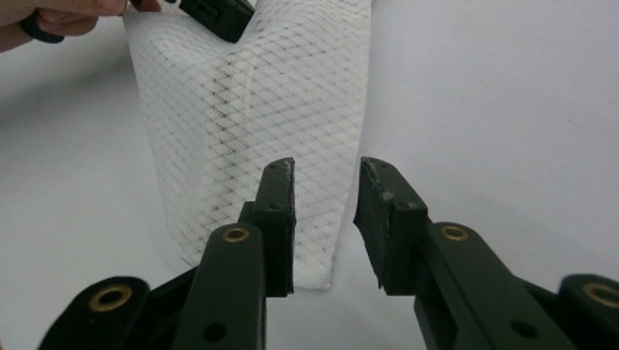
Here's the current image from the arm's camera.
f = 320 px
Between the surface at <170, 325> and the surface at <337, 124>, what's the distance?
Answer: The real-world distance between the surface at <170, 325> and the surface at <337, 124> is approximately 0.136 metres.
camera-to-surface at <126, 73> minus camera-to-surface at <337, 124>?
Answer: How much farther the surface at <126, 73> is than the surface at <337, 124> from the camera: 0.081 metres.
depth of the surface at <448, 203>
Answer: The surface at <448, 203> appears at a camera distance of 0.159 metres.
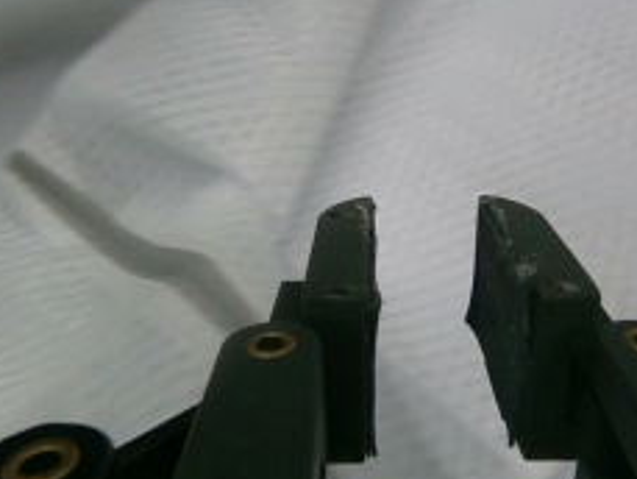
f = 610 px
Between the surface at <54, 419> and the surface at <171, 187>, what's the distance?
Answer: The real-world distance between the surface at <54, 419> and the surface at <171, 187> is approximately 0.091 metres.
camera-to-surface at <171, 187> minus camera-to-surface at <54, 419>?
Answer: How much farther the surface at <171, 187> is than the surface at <54, 419> from the camera: 0.032 metres.
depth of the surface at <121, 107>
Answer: The surface at <121, 107> appears at a camera distance of 0.277 metres.
